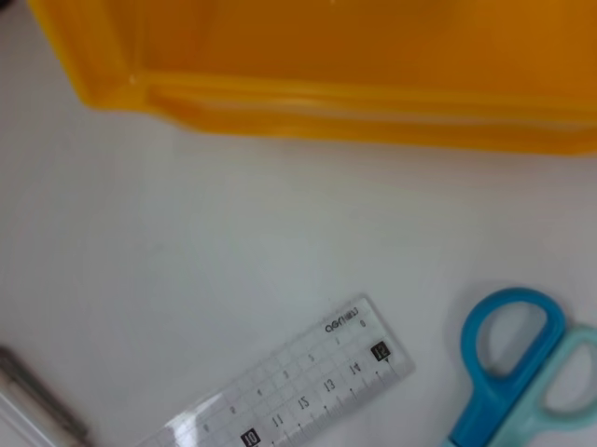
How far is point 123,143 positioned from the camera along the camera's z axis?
18.9 cm

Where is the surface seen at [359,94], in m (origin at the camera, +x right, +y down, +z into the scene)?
(0.012, -0.029, 0.126)

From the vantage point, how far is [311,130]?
0.16m

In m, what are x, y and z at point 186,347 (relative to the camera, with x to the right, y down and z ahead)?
(-0.039, 0.041, 0.188)

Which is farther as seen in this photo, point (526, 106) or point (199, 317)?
point (199, 317)

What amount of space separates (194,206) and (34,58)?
0.239 ft

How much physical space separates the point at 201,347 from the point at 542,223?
118 mm

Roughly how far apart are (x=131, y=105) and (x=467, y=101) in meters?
0.07

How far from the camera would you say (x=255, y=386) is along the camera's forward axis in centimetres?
18.6

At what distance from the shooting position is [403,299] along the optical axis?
0.607ft

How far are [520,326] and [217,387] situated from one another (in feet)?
0.33

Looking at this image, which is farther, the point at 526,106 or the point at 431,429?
the point at 431,429

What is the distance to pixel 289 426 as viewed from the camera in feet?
0.61

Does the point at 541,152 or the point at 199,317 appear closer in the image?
the point at 541,152

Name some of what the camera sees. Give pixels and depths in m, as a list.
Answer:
- trash can wall (372, 102): 0.128 m
- scissor handles (507, 373): 0.184 m

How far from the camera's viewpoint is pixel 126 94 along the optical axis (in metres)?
0.13

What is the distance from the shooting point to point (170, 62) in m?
0.15

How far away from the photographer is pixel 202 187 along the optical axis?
18.8 centimetres
